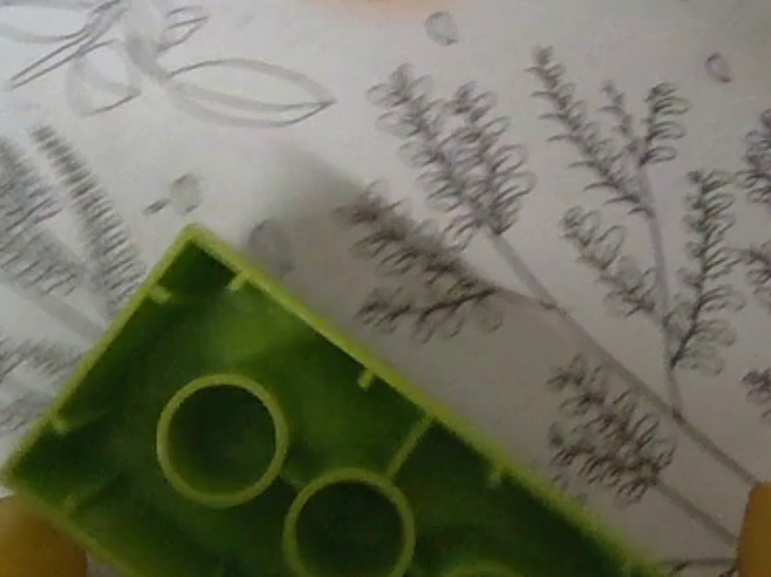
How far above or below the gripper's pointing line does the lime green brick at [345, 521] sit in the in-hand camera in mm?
Up 2 mm
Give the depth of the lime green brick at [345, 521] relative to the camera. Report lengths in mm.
Around 91 mm
